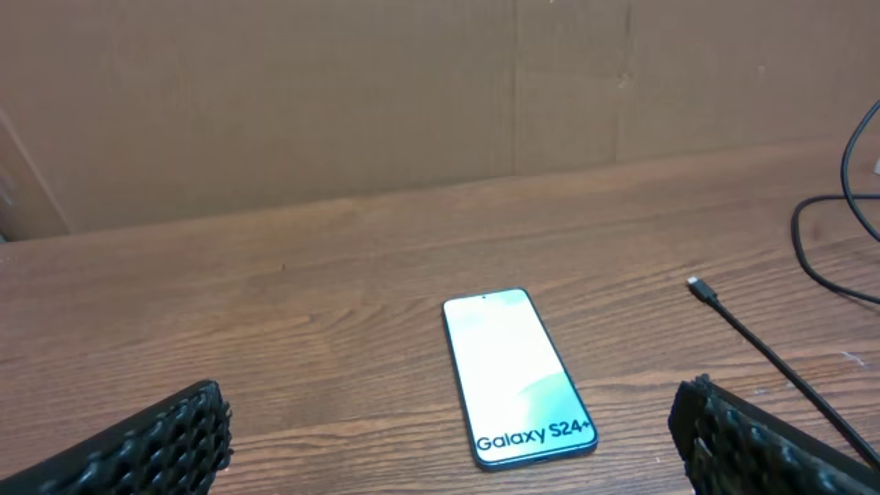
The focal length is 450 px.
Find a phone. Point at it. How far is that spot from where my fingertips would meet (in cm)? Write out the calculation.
Where the fingertips would meet: at (437, 406), depth ≈ 9.5 cm
Phone: at (530, 424), depth ≈ 27.5 cm
Ahead = object depth − fingertip depth = 27.5 − 9.5 = 18.0 cm
Right of the fingertips ≈ 5.5 cm
Down from the fingertips ≈ 7.5 cm
Total distance = √(ahead² + right² + down²) = √(18.0² + 5.5² + 7.5²) = 20.3 cm
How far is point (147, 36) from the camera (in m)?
0.529
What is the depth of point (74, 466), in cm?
6.0
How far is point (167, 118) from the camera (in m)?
0.579
